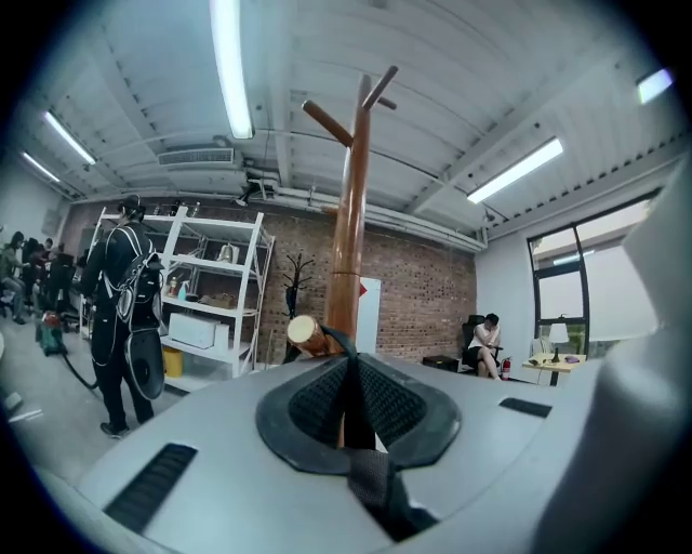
Query: Let me know whether the surface at x=322, y=245 is farther from the camera than 5 feet.
Result: Yep.
Query: More than 2 feet between the camera and the surface at x=240, y=348?
Result: Yep.
Query: how far away is the surface at x=233, y=352 from the surface at x=490, y=259
A rough figure will do.
Result: About 13 feet apart.
